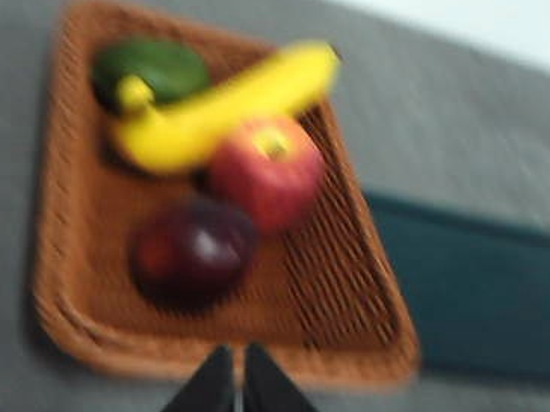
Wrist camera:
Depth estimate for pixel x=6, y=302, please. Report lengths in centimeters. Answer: 34.2 centimeters.
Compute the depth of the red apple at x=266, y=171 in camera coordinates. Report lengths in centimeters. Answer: 39.5 centimeters.
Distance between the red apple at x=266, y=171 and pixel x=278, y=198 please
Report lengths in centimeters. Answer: 1.8 centimeters.
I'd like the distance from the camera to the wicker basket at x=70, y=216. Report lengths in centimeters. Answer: 31.8 centimeters.
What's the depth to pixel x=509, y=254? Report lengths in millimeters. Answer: 576 millimeters.
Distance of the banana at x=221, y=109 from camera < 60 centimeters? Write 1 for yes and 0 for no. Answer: 1
